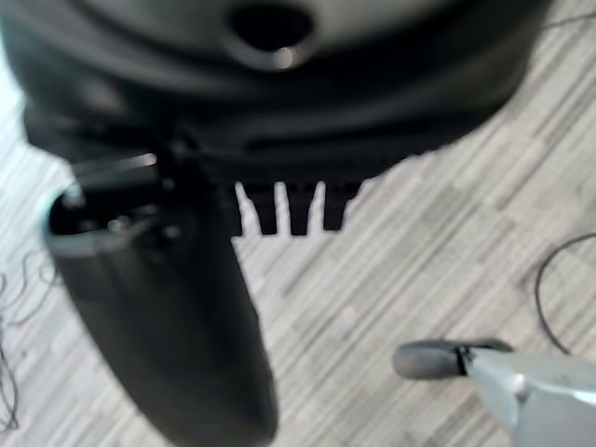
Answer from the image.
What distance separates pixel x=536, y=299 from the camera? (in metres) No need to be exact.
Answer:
0.56 m
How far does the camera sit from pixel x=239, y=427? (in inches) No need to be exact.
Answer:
3 in
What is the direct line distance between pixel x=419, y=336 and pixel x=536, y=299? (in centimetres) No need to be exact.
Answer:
25 cm
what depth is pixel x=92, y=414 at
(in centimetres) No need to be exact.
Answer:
79 cm
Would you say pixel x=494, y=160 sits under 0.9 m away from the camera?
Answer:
yep
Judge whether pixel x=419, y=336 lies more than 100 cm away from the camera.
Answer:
nope
